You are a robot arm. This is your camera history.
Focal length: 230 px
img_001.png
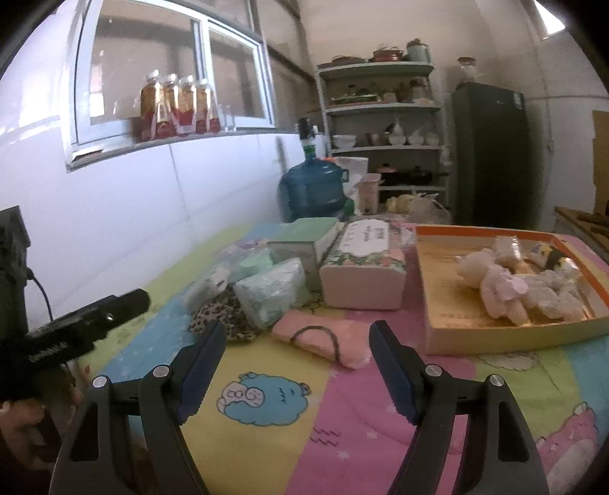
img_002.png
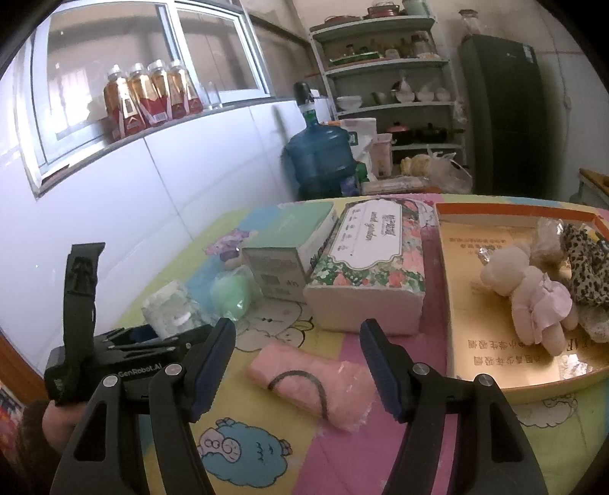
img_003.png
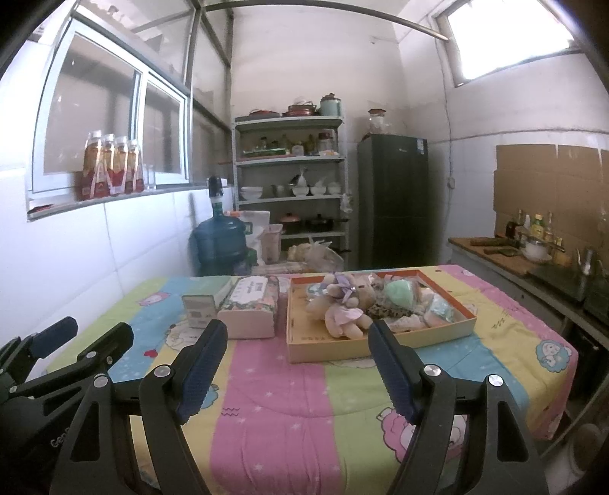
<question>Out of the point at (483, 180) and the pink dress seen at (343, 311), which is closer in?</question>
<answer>The pink dress seen at (343, 311)</answer>
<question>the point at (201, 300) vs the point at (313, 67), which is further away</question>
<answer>The point at (313, 67)</answer>
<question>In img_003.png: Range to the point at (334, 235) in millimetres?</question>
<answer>About 2110 mm</answer>
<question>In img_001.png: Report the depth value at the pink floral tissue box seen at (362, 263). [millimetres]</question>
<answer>About 216 mm</answer>
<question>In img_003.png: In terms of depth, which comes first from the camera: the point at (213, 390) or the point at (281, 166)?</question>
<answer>The point at (213, 390)</answer>
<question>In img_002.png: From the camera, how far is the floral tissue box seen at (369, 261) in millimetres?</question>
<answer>About 157 mm</answer>
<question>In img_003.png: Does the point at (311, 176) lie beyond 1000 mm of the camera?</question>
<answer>Yes</answer>
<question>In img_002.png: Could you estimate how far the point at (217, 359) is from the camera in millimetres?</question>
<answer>About 89 mm</answer>
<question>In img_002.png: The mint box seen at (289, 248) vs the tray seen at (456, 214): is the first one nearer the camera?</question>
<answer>Yes</answer>
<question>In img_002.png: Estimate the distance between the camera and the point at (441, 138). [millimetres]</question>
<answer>About 1391 mm</answer>
